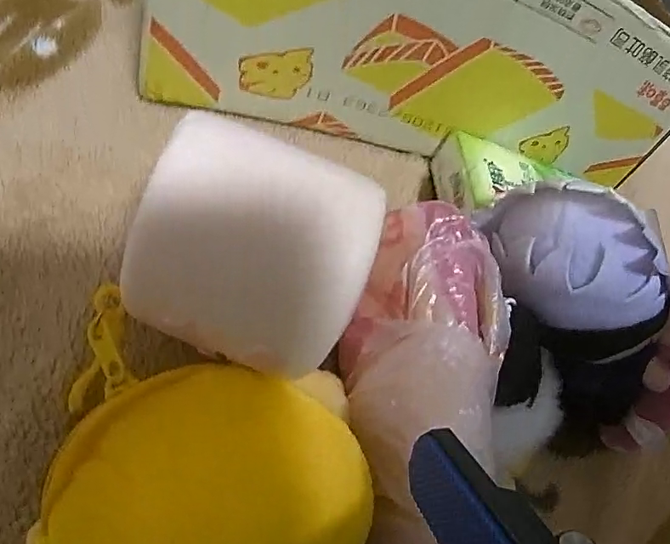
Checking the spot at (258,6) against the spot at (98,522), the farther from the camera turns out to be the spot at (258,6).
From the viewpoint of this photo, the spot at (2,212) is 16 centimeters away.
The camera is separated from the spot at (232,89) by 20 centimeters.
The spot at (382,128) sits 22 centimeters from the camera.
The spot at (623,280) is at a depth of 14 centimeters.
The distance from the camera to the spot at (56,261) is 16 centimeters.
